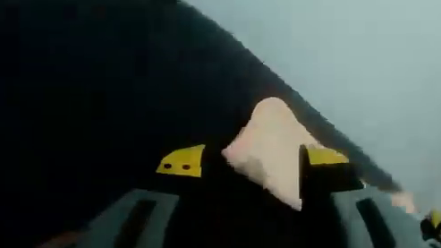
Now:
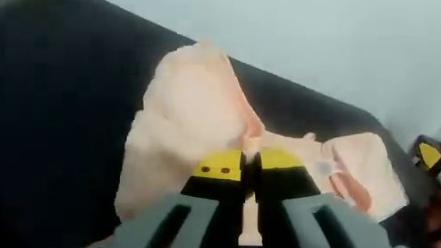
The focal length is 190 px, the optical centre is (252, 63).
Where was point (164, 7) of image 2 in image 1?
[284, 59]
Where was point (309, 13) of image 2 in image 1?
[389, 96]
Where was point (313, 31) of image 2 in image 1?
[387, 110]
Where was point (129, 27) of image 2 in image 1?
[260, 69]
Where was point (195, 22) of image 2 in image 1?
[307, 81]
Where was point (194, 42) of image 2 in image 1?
[302, 96]
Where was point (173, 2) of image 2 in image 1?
[294, 58]
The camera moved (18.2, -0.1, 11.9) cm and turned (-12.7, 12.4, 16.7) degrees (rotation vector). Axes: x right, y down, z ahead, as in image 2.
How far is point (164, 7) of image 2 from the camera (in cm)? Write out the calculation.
In image 1: (284, 59)
Lens distortion: too large to triangulate
Estimated depth ~ 44.5 cm
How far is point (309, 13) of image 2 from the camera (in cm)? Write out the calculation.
In image 1: (389, 96)
Lens distortion: too large to triangulate
Estimated depth ~ 47.9 cm
